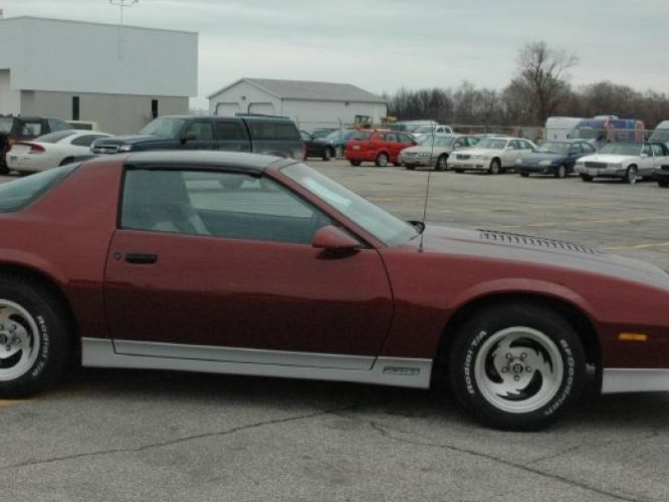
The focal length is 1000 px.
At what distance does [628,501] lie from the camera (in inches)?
172

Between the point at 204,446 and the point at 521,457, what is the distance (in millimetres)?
1538

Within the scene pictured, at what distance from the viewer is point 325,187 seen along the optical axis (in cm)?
599

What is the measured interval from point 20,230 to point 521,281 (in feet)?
9.02

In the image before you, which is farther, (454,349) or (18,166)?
(18,166)

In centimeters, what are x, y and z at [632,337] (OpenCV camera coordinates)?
(154, 45, 525)

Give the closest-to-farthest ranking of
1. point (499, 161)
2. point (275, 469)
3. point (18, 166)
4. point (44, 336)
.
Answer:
point (275, 469) < point (44, 336) < point (18, 166) < point (499, 161)

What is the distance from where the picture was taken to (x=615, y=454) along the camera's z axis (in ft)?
16.4

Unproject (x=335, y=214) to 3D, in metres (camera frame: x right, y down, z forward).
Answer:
(0.00, -0.20, 5.43)

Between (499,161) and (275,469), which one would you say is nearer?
(275,469)

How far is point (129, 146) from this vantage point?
22.0m

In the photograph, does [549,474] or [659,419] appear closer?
[549,474]

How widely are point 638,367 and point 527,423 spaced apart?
2.11ft

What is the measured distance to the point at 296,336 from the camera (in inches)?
208

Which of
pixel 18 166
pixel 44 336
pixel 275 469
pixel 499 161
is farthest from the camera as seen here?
pixel 499 161

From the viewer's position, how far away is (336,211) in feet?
17.9

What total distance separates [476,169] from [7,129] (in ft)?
60.4

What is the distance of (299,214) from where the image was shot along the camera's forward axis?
5450mm

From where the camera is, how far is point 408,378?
5305mm

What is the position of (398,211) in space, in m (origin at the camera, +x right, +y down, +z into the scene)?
(1.23, -0.77, 19.48)

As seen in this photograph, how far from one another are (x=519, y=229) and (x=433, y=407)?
11130mm

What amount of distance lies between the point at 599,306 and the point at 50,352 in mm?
2936

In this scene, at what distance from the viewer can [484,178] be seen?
3535cm
